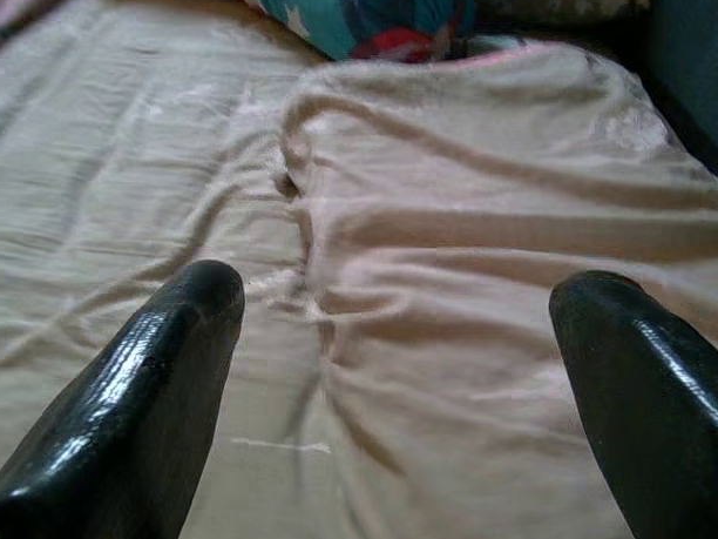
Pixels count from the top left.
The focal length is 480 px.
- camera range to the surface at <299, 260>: 19.4 in
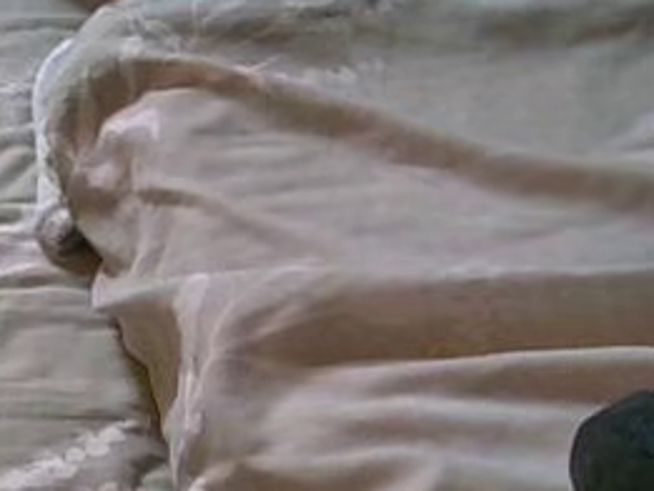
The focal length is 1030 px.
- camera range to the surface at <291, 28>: 21.4 in
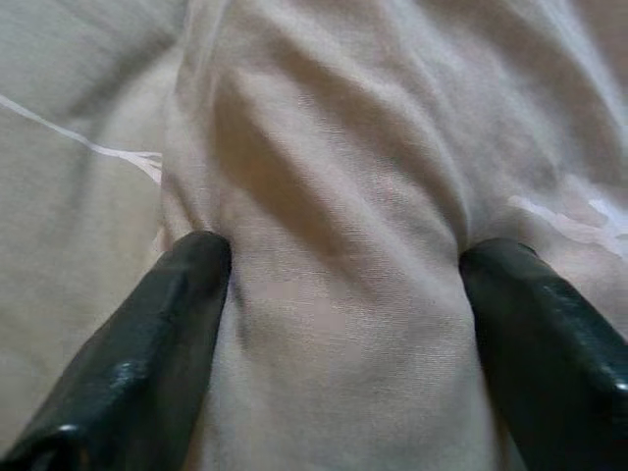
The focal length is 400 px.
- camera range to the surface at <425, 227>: 3.3 in
